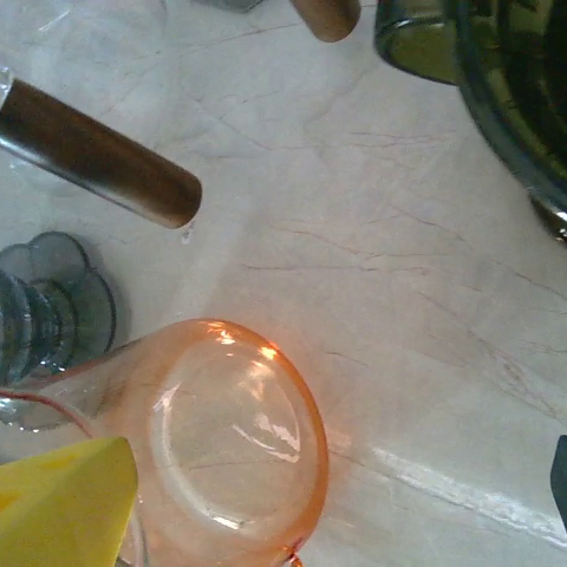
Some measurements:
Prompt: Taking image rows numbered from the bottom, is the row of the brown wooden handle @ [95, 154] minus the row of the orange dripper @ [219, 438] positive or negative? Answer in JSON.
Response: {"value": "positive"}

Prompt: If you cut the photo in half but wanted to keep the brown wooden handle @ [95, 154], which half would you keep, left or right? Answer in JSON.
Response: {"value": "left"}

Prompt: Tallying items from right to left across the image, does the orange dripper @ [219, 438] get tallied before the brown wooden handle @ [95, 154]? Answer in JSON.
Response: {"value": "yes"}

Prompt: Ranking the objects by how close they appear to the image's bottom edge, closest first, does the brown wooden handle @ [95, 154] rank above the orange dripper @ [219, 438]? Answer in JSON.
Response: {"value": "no"}

